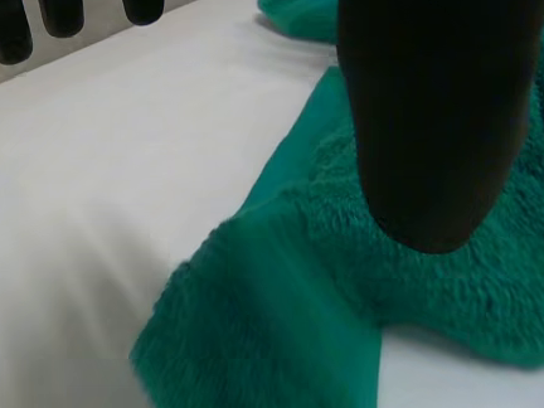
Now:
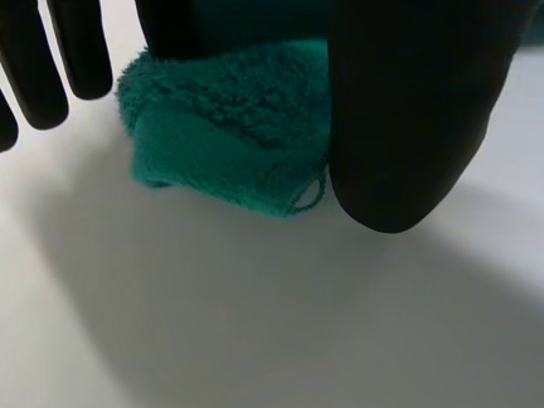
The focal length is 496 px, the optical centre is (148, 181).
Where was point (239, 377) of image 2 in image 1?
out of view
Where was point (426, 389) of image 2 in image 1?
out of view
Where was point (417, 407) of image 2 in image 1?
out of view
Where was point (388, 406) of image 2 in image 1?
out of view
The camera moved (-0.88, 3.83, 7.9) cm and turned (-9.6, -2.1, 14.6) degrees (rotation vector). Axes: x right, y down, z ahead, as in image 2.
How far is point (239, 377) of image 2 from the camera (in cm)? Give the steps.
Match in image 1: out of view, so can't triangulate
Depth by eye ≈ 22.2 cm
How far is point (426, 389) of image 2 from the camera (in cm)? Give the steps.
Match in image 1: out of view, so can't triangulate
Depth by eye ≈ 19.5 cm
